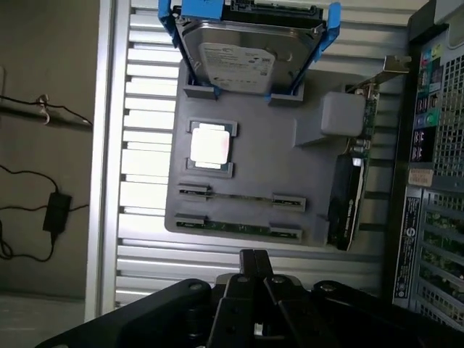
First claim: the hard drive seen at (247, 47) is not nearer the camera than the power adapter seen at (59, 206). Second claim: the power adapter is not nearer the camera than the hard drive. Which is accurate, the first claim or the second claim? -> the second claim
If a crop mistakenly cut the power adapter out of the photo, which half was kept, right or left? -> right
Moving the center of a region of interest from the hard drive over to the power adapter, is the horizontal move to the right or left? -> left
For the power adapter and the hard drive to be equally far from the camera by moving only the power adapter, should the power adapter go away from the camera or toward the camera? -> toward the camera
